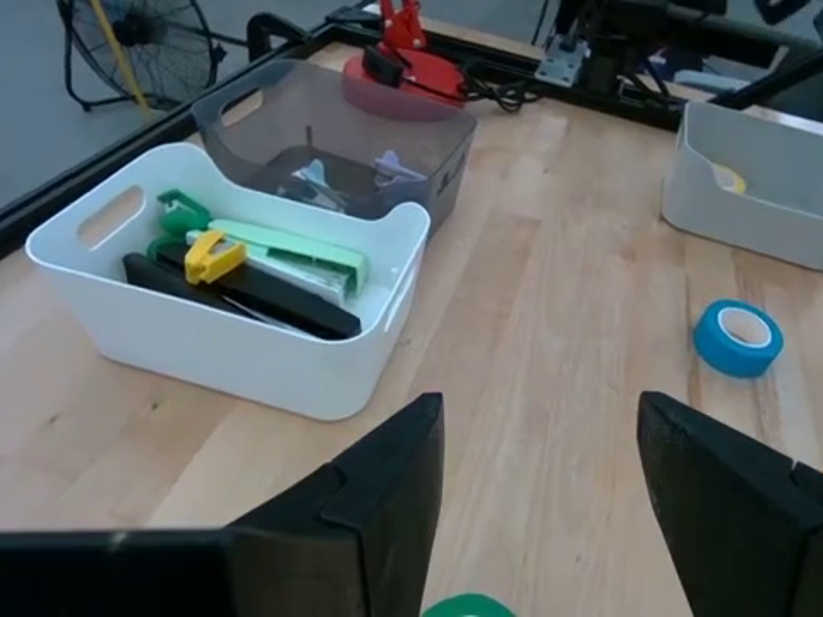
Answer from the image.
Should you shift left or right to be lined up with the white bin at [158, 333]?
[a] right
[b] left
[b] left

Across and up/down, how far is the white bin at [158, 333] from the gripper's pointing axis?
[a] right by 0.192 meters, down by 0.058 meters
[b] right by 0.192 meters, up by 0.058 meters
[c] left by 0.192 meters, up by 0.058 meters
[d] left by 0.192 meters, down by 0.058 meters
[d] left by 0.192 meters, down by 0.058 meters

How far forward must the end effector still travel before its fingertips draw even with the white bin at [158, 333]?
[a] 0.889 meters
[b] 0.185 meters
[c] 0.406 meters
[b] 0.185 meters

